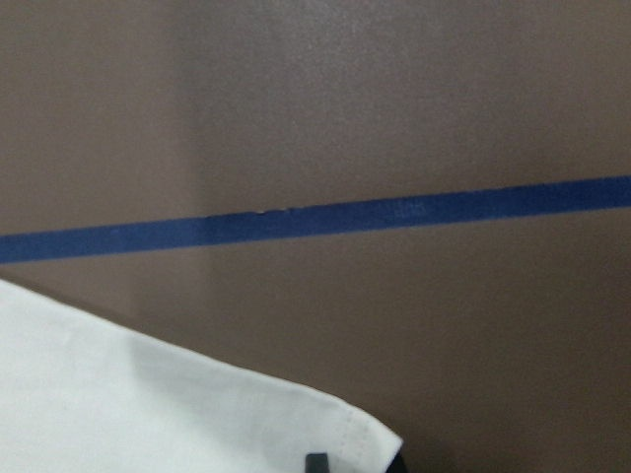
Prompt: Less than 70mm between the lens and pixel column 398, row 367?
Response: No

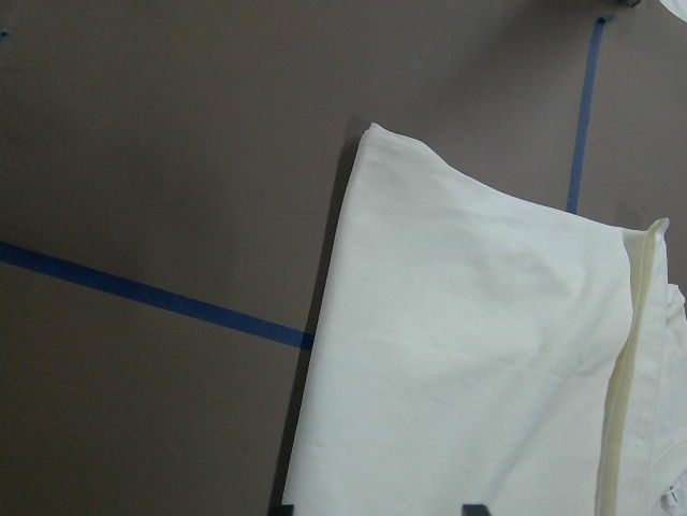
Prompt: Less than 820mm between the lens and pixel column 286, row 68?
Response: Yes

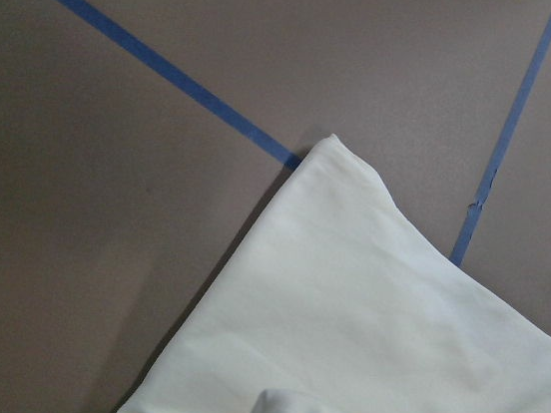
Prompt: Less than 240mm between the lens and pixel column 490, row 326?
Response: No

